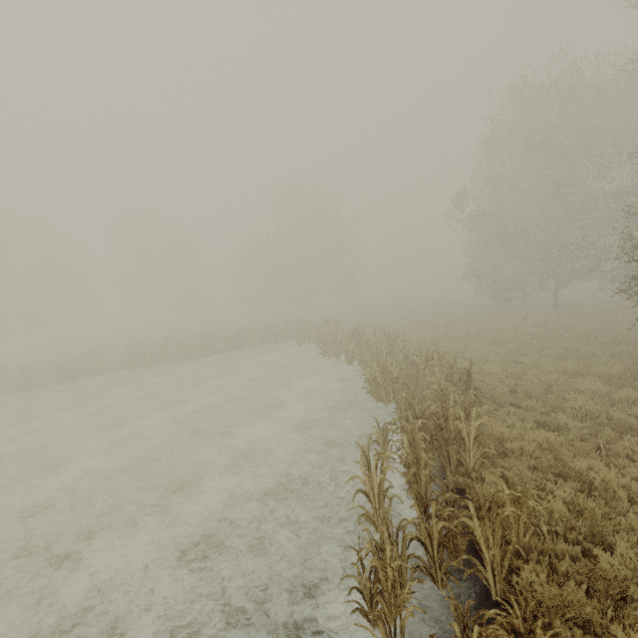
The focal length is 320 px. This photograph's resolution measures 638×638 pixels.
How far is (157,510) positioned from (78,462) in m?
5.08

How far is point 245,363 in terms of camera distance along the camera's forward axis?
21.8 m

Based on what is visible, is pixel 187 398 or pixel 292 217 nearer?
pixel 187 398

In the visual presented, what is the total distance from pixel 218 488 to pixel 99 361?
56.2ft

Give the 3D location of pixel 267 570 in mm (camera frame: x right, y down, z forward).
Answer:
(-947, 4645, 5887)

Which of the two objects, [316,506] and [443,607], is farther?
[316,506]

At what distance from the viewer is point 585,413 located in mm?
9188

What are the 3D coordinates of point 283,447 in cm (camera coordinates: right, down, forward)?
(-116, 419, 1044)

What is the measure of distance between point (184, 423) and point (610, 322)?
939 inches

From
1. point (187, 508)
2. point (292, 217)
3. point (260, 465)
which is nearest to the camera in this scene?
point (187, 508)

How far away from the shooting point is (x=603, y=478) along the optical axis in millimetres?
6137

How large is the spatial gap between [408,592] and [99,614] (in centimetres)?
565

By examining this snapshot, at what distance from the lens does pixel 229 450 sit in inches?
424

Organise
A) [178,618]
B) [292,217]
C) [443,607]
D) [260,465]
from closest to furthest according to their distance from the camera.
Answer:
[443,607]
[178,618]
[260,465]
[292,217]

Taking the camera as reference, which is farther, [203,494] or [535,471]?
[203,494]

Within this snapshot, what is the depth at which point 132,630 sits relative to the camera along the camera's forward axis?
16.9ft

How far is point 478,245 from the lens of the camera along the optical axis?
1174 inches

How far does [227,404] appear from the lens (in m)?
15.0

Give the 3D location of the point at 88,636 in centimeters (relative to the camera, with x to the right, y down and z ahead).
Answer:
(-371, 511, 513)

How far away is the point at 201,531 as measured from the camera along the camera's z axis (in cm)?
714
